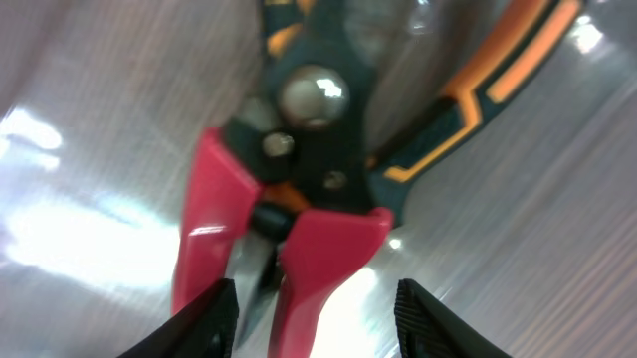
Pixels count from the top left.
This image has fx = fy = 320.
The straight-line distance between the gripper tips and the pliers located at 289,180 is 3.9 centimetres.
